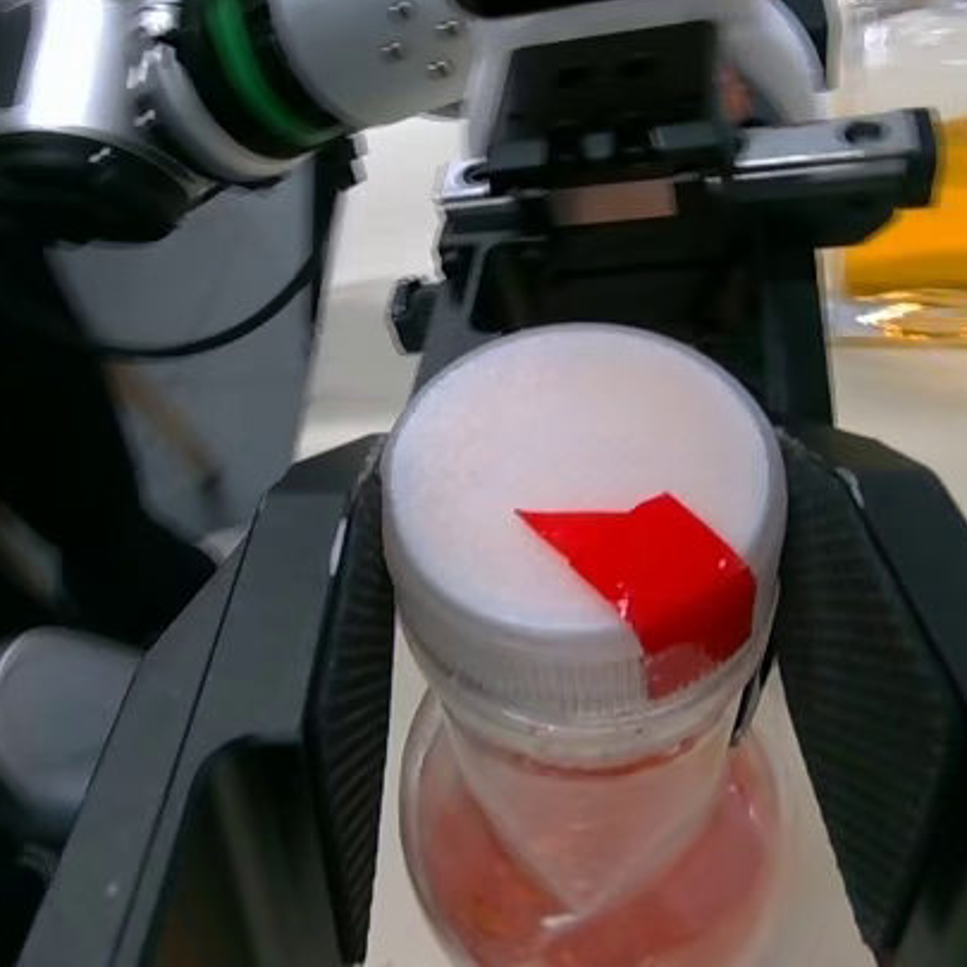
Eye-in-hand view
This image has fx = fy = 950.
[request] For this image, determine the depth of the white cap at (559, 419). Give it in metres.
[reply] Looking through the camera, the white cap at (559, 419) is about 0.088 m away.
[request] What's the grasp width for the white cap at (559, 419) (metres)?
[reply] The white cap at (559, 419) is approximately 0.034 m in width.
